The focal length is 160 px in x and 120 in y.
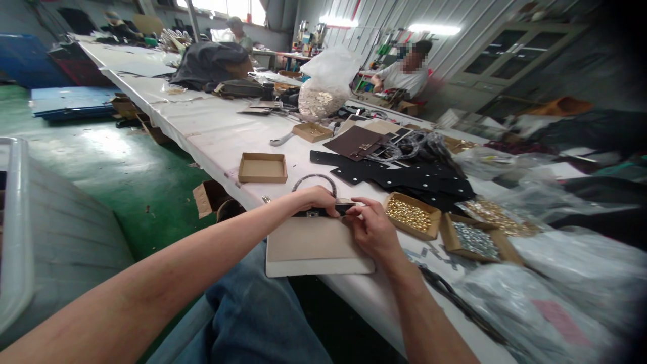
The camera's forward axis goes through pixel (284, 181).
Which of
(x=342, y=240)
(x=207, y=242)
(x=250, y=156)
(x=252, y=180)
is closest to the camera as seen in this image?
(x=207, y=242)

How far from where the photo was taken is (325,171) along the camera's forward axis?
57.6 centimetres

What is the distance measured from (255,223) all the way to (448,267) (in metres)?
0.493

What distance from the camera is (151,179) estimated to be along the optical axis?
4.638 feet

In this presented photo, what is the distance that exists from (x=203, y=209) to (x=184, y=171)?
31.03 inches

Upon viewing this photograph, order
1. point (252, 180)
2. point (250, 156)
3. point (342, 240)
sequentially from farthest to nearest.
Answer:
point (250, 156)
point (252, 180)
point (342, 240)

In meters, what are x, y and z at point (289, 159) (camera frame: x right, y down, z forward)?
(0.018, -0.114, 0.625)

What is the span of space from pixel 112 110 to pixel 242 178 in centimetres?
265.8

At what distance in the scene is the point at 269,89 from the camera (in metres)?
1.057

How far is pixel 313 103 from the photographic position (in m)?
0.894

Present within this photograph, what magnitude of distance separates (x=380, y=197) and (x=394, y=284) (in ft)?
1.039

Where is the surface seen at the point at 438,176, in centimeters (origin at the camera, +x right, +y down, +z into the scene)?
(51.7, -2.2, 52.7)

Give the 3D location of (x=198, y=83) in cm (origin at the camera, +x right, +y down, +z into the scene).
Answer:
(-59.6, -88.1, 106.6)

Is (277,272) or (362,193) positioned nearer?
(277,272)

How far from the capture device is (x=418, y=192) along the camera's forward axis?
19.27 inches

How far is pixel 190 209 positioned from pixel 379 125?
1367 mm

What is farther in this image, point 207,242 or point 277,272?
point 277,272

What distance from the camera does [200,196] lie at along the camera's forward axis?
39.05 inches

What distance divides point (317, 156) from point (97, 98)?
3114 mm

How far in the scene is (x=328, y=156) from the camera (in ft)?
2.178

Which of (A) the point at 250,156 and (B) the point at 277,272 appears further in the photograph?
(A) the point at 250,156

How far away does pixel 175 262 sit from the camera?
0.163m

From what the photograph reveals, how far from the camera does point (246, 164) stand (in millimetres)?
557
